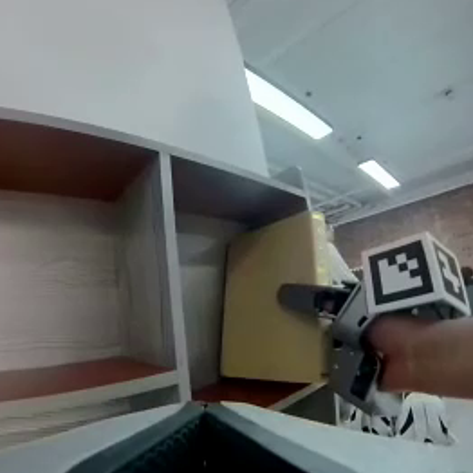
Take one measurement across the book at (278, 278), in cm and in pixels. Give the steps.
True size ~ 22.2 cm
Edge pixels: (271, 379), (283, 221)
Size in pixels = sqrt((283 - 271)**2 + (379 - 221)**2) = 158 px
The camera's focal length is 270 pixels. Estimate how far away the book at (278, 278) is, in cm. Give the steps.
Depth = focal length * true size / size in pixels = 270 * 22.2 / 158 = 37.9 cm
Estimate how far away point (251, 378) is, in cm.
36.2
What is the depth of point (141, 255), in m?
0.276
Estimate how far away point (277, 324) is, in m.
0.352
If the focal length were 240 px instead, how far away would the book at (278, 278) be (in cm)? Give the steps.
Depth = focal length * true size / size in pixels = 240 * 22.2 / 158 = 33.7 cm
